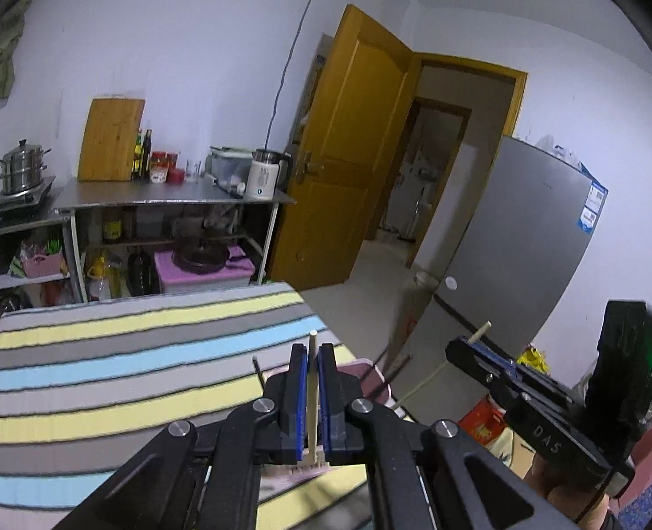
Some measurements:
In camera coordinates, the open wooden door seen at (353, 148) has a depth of 161.4 centimetres.
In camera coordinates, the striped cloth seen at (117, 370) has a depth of 32.8 centimetres.
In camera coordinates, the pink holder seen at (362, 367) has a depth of 35.3 centimetres.
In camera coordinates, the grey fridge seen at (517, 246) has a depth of 84.9 centimetres.
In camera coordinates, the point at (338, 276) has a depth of 225.0 centimetres.
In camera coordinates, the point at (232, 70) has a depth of 119.5 centimetres.
